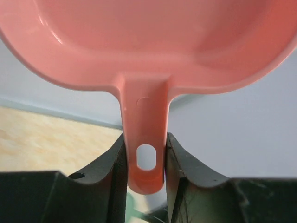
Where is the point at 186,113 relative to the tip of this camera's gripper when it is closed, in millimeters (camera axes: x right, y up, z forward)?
(196, 11, 890)

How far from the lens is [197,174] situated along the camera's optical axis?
0.078 m

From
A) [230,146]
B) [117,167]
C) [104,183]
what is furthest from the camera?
[230,146]

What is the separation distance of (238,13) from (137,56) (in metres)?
0.059

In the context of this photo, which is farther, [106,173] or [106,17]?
[106,17]

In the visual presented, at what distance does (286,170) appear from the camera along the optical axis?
80.3 centimetres

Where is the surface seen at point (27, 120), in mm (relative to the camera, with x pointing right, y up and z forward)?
(-343, -27, 563)

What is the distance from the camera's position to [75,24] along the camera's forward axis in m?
0.114

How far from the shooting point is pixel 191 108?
1.031 meters

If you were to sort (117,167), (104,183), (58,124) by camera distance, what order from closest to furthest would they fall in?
(104,183), (117,167), (58,124)

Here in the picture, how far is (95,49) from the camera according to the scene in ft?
0.392

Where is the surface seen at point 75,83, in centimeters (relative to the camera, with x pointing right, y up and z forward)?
(-3.7, 1.4, 10.0)

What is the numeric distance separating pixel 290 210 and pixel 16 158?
58.5cm

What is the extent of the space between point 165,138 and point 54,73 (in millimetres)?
70

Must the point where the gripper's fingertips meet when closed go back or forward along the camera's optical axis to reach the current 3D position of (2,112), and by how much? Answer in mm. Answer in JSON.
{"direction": "forward", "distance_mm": 363}

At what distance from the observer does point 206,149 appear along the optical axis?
96.3 centimetres

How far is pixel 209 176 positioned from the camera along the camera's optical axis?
0.245ft

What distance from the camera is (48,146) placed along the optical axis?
1.916ft

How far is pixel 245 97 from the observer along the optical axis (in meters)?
0.920

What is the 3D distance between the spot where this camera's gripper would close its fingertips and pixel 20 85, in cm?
50.3

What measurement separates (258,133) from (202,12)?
89.7 cm

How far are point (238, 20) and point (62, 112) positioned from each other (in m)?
0.691

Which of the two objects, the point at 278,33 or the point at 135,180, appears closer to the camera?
the point at 278,33

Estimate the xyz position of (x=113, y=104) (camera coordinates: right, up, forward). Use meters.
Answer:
(-0.143, 0.029, 0.817)

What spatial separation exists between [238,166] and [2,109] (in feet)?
2.942

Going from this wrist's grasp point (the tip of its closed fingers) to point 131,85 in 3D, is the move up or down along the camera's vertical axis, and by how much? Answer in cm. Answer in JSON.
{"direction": "up", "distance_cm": 3.3}
